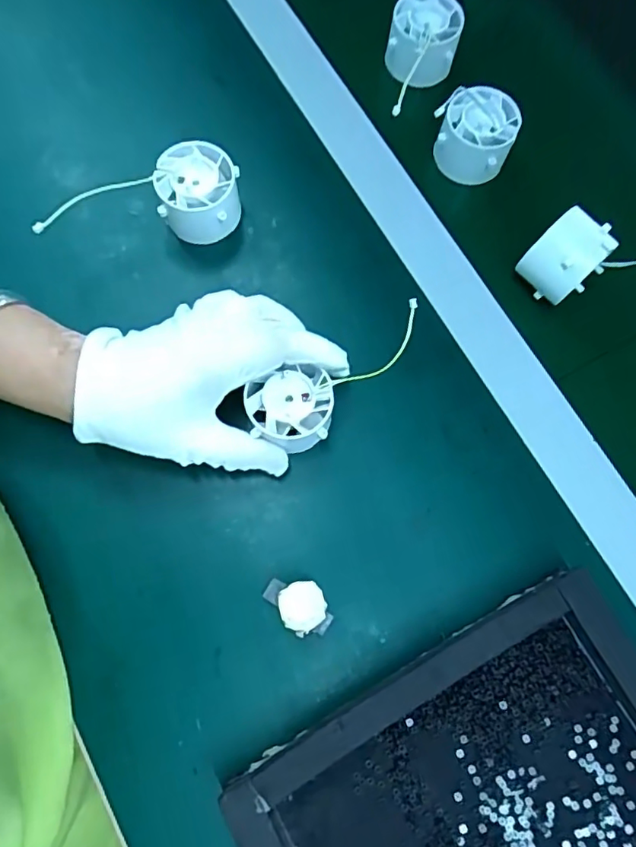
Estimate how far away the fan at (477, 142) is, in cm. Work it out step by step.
Edges: (477, 86), (477, 185)
Physical size ≈ 7.0 cm
Size in pixels = 185 - 86 = 99 px
Focal length ≈ 550 px
Distance = focal length * physical size / size in pixels = 550 * 7.0 / 99 = 38.9 cm
